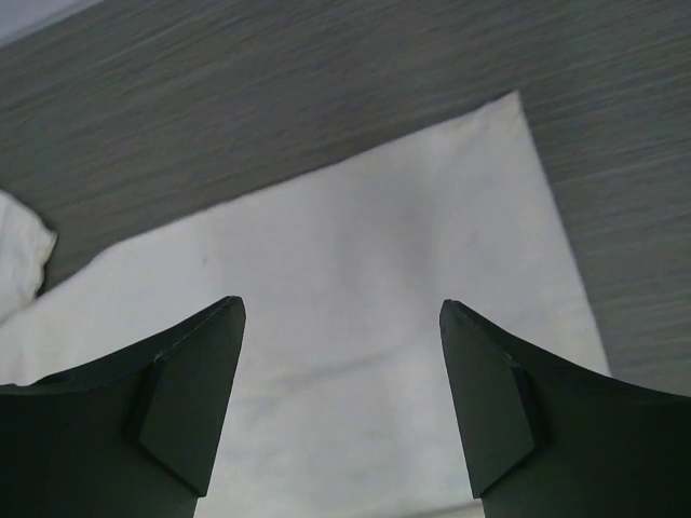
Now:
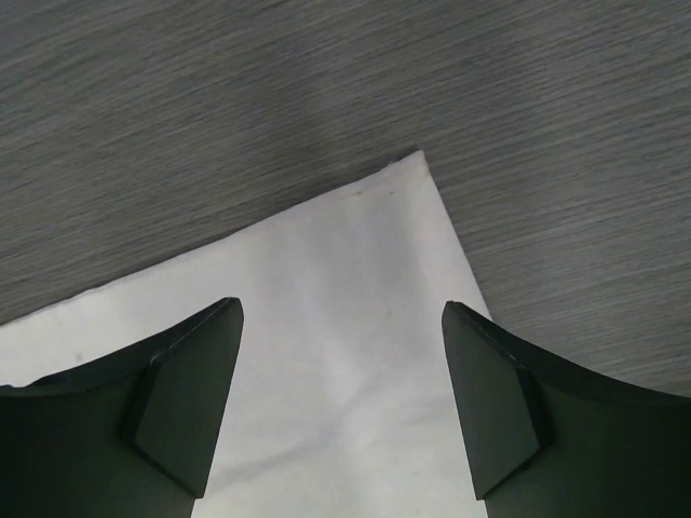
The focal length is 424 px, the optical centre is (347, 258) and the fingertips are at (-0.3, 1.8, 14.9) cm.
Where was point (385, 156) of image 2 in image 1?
[481, 99]
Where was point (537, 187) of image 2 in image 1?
[618, 126]
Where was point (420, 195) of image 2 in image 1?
[512, 132]
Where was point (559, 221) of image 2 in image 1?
[637, 159]
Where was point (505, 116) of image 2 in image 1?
[594, 64]
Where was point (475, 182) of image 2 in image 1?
[564, 122]
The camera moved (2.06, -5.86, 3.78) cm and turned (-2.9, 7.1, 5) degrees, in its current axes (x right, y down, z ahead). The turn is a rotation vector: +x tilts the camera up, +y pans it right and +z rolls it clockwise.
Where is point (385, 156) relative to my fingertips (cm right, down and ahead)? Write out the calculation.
Match in image 1: (481, 99)
Lens distortion: small
With the camera's turn undone = (481, 99) rotated by (2.9, -7.1, -5) degrees = (412, 70)
Shift in y = 70 − 156 = -86 px
Pixels from centre = 70 − 258 = -188 px
Depth = (focal length × move down − pixels from centre × move ahead) ÷ shift = (424 × (-5.86) − (-188) × 3.78) ÷ (-86) = (-2484.64 − (-710.64)) ÷ (-86) = -1774 ÷ (-86) = 20.6 cm
Right of the camera = (x − centre x) × depth ÷ focal length = (385 − 347) × 20.6 ÷ 424 = 1.8 cm
Down from the camera = (y − centre y) × depth ÷ focal length = (156 − 258) × 20.6 ÷ 424 = -5.0 cm
From the fingertips = (right, down, depth) − fingertips = (1.8, -5.0, 20.6) − (-0.3, 1.8, 14.9) = (2.1, -6.8, 5.7) cm
Between the fingers? no
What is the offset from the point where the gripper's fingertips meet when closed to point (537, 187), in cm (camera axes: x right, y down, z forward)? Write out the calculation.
Match in image 1: (618, 126)
Lens distortion: small
With the camera's turn undone = (618, 126) rotated by (2.9, -7.1, -5) degrees = (541, 92)
Shift in y = 92 − 187 = -95 px
Pixels from centre = 92 − 258 = -166 px
Depth = (focal length × move down − pixels from centre × move ahead) ÷ shift = (424 × (-5.86) − (-166) × 3.78) ÷ (-95) = (-2484.64 − (-627.48)) ÷ (-95) = -1857.16 ÷ (-95) = 19.5 cm
Right of the camera = (x − centre x) × depth ÷ focal length = (537 − 347) × 19.5 ÷ 424 = 8.7 cm
Down from the camera = (y − centre y) × depth ÷ focal length = (187 − 258) × 19.5 ÷ 424 = -3.3 cm
From the fingertips = (right, down, depth) − fingertips = (8.7, -3.3, 19.5) − (-0.3, 1.8, 14.9) = (9.0, -5.1, 4.6) cm
Between the fingers? no
